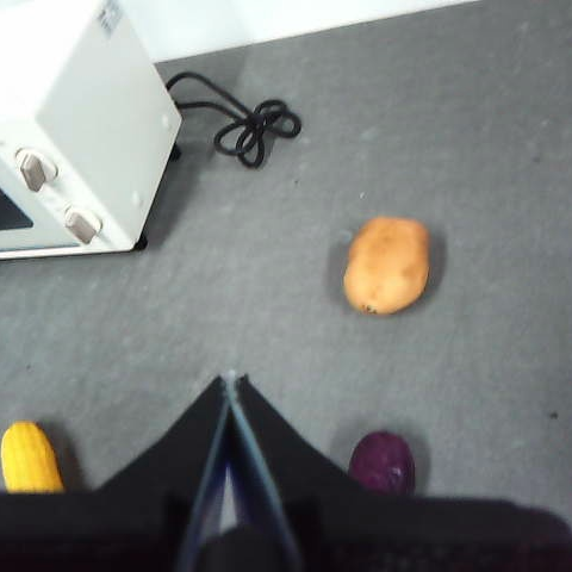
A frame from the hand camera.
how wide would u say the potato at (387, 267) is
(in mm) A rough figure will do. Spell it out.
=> Sixty-one millimetres
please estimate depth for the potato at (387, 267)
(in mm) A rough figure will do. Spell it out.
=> Four hundred seventeen millimetres
